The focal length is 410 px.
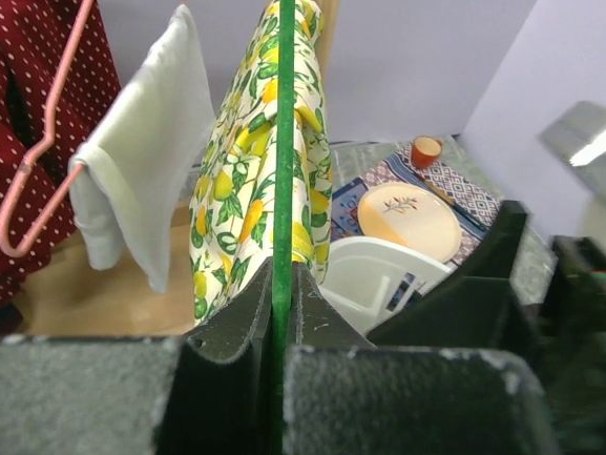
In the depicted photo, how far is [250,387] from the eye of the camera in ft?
0.186

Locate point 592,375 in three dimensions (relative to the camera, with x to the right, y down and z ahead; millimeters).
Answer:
(96, 49, 136)

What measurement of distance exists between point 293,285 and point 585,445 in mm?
111

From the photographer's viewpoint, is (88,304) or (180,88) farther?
(88,304)

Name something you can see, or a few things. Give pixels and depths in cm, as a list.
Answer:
- white cloth (144, 166): 41.2 cm

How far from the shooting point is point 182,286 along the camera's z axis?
65.1 centimetres

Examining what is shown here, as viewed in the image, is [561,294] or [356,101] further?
[356,101]

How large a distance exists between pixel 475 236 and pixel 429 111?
32.1 centimetres

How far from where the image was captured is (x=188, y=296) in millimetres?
642

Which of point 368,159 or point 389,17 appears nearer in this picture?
point 389,17

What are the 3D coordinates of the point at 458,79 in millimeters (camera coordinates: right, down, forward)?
(343, -327, 895)

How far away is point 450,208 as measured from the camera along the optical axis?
2.804 ft

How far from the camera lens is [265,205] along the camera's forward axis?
19.6 cm

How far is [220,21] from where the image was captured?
62.6cm

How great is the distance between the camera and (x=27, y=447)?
0.029 metres

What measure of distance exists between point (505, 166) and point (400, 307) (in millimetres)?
512

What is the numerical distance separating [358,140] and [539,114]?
0.380m

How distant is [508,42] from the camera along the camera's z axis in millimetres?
852
